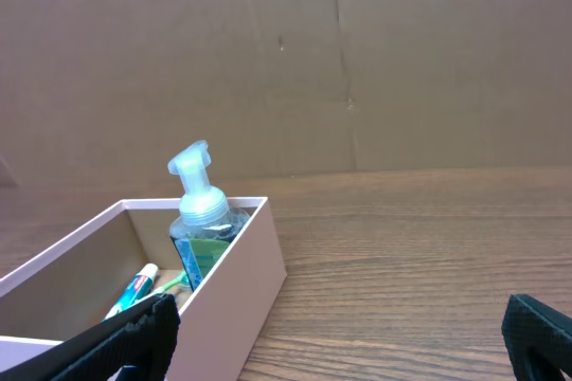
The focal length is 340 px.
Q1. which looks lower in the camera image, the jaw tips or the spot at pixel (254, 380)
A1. the spot at pixel (254, 380)

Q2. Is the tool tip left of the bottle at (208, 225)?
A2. no

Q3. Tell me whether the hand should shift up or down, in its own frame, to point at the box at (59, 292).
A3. down

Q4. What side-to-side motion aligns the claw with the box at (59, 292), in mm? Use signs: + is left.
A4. +268

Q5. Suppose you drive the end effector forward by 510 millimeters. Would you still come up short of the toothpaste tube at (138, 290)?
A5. no

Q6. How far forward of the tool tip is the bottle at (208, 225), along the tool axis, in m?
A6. 0.198

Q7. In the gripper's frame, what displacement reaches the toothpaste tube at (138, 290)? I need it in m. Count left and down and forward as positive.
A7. (+0.220, +0.188, +0.224)

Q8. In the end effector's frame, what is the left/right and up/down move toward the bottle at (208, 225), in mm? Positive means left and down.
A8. (+118, +89)

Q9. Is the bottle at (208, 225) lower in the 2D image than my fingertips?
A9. no

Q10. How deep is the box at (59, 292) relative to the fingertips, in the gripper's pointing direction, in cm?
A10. 18.3

